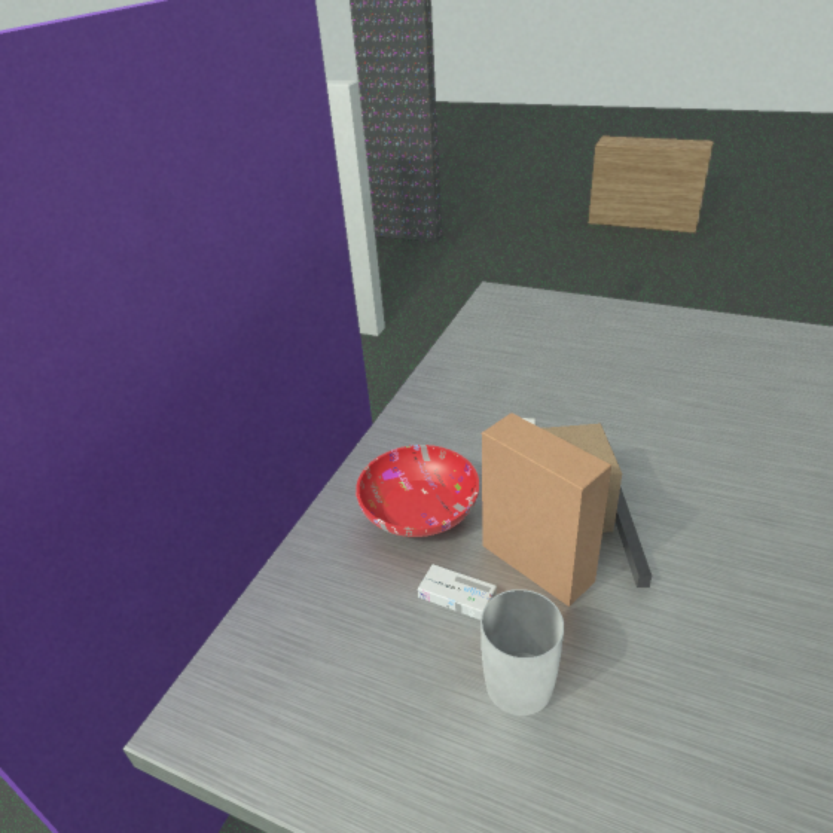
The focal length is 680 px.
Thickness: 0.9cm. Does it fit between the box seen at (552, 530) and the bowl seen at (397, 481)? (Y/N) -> Y
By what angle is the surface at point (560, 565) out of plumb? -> 0°
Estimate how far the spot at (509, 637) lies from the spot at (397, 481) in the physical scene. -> 21.2cm
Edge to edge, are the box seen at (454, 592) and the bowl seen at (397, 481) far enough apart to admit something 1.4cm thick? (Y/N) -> Y
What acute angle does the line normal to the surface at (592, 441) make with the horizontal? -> 90°
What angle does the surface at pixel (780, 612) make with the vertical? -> 90°
